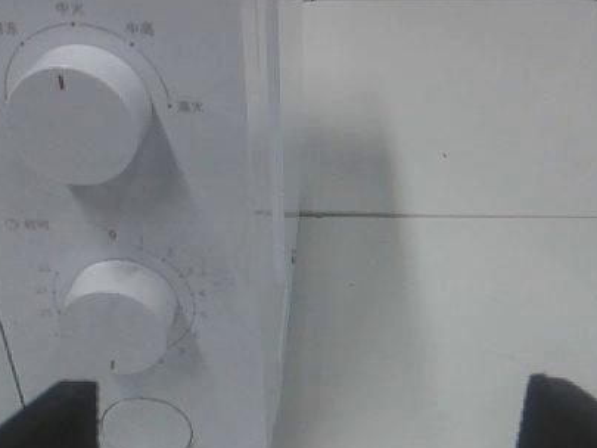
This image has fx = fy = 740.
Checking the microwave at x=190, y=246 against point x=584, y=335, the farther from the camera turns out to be point x=584, y=335.
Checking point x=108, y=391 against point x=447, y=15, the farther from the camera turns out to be point x=447, y=15.
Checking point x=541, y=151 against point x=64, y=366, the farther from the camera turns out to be point x=541, y=151.
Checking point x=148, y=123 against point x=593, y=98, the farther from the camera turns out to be point x=593, y=98.
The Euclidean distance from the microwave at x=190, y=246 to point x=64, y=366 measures 7.4 cm.
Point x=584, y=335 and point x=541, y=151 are 24.3 cm apart.
